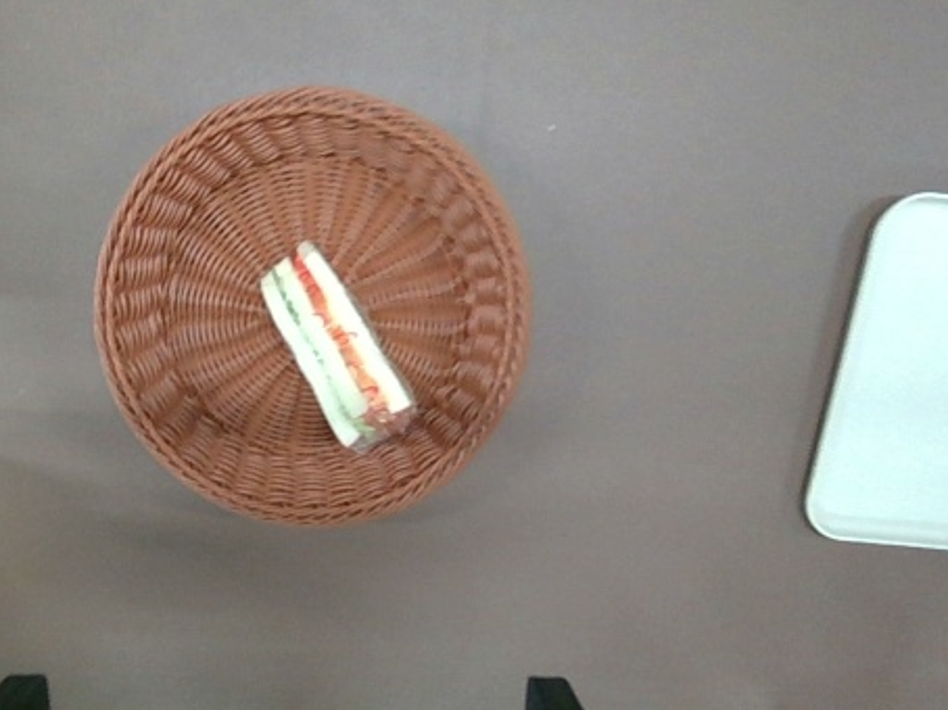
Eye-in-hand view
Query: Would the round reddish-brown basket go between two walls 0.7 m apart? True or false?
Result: true
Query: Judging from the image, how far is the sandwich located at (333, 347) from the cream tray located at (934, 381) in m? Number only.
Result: 0.463
